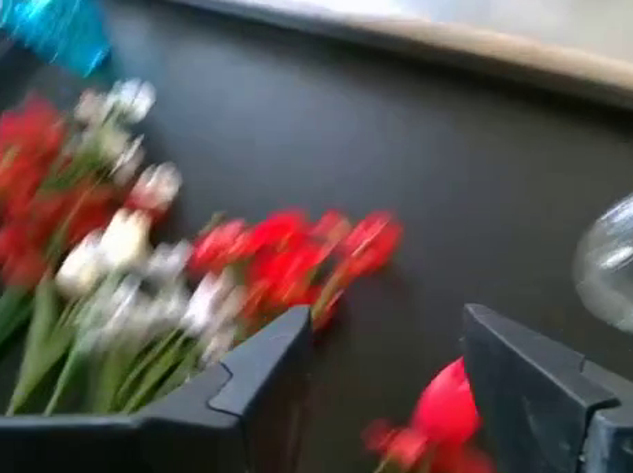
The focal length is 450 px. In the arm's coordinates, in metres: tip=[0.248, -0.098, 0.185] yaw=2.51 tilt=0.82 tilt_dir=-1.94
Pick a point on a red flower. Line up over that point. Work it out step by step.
Red flower: at (368, 246)
Going straight down, the gripper lands at: (448, 396)
Offset right in the image ≈ -0.045 m
Offset up in the image ≈ 0.100 m
Image right, in the arm's axes = (cos(yaw), sin(yaw)) = (cos(2.51), sin(2.51)) = (-0.807, 0.590)
Image up, in the arm's axes = (-sin(yaw), cos(yaw)) = (-0.590, -0.807)
Move = offset right × image right + offset up × image up = -0.045 × (-0.807, 0.590) + 0.100 × (-0.590, -0.807) = (-0.023, -0.107) m
Goal = tip + move = (0.248, -0.098) + (-0.023, -0.107) = (0.225, -0.205) m
Distance to move = √((-0.023)² + (-0.107)²) = 0.109 m
Lined up already (within 0.02 m)? 0.109 ≥ 0.02, so no
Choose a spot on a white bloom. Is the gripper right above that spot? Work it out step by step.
White bloom: at (125, 237)
Going straight down, the gripper lands at: (448, 396)
Offset right in the image ≈ -0.242 m
Offset up in the image ≈ 0.125 m
Image right, in the arm's axes = (cos(yaw), sin(yaw)) = (cos(2.51), sin(2.51)) = (-0.807, 0.590)
Image up, in the arm's axes = (-sin(yaw), cos(yaw)) = (-0.590, -0.807)
Move = offset right × image right + offset up × image up = -0.242 × (-0.807, 0.590) + 0.125 × (-0.590, -0.807) = (0.122, -0.244) m
Goal = tip + move = (0.248, -0.098) + (0.122, -0.244) = (0.370, -0.342) m
Distance to move = √(0.122² + (-0.244)²) = 0.273 m
Lined up (within 0.02 m)? 0.273 ≥ 0.02, so no
